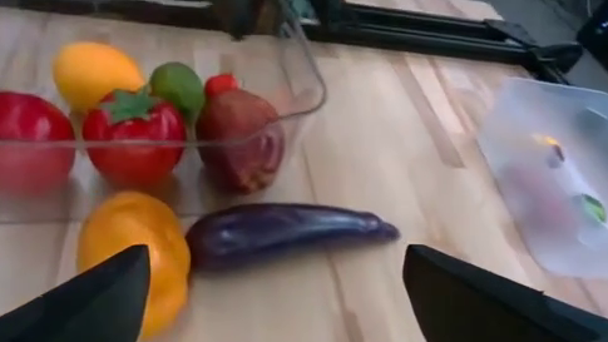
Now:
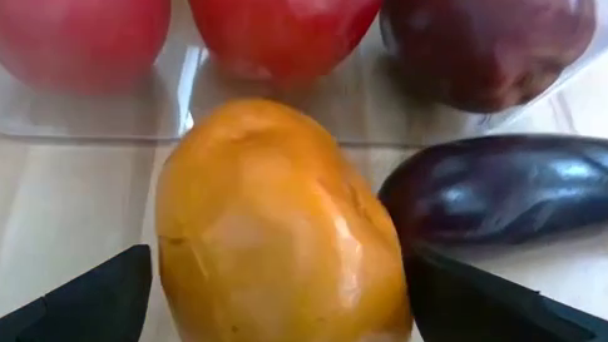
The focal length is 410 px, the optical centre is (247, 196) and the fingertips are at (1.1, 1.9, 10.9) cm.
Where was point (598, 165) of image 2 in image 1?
[286, 216]
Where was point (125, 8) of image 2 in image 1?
[51, 157]
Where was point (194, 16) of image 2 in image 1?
[89, 155]
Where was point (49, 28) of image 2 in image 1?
[12, 169]
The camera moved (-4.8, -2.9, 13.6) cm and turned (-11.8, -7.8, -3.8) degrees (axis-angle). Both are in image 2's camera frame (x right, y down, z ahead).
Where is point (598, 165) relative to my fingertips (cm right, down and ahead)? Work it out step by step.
In image 1: (286, 216)
Lens distortion: small
Corrected for the turn = (286, 216) rotated by (11.8, 7.8, 3.8) degrees = (346, 135)
Disparity in x = 346 − 598 = -252 px
Pixels from centre = 346 − 247 = 99 px
Depth = (focal length × move right − pixels from centre × move ahead) / disparity = (410 × (-4.8) − 99 × 13.6) / (-252) = (-1968 − 1346.4) / (-252) = -3314.4 / (-252) = 13.2 cm
Right of the camera ≈ 11.5 cm
Down from the camera ≈ -1.0 cm
Offset = (right, down, depth) − fingertips = (11.5, -1.0, 13.2) − (1.1, 1.9, 10.9) = (10.4, -2.9, 2.3) cm
Between the fingers? no
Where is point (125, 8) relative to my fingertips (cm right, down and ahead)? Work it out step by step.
In image 1: (51, 157)
Lens distortion: small
Corrected for the turn = (51, 157) rotated by (11.8, 7.8, 3.8) degrees = (115, 62)
Disparity in y = 62 − 8 = 54 px
Pixels from centre = 62 − 196 = -134 px
Depth = (focal length × move down − pixels from centre × move ahead) / disparity = (410 × (-2.9) − (-134) × 13.6) / 54 = (-1189 − (-1822.4)) / 54 = 633.4 / 54 = 11.7 cm
Right of the camera = (x − centre x) × depth / focal length = (125 − 247) × 11.7 / 410 = -3.5 cm
Down from the camera = (y − centre y) × depth / focal length = (8 − 196) × 11.7 / 410 = -5.4 cm
Offset = (right, down, depth) − fingertips = (-3.5, -5.4, 11.7) − (1.1, 1.9, 10.9) = (-4.6, -7.3, 0.8) cm
Between the fingers? no
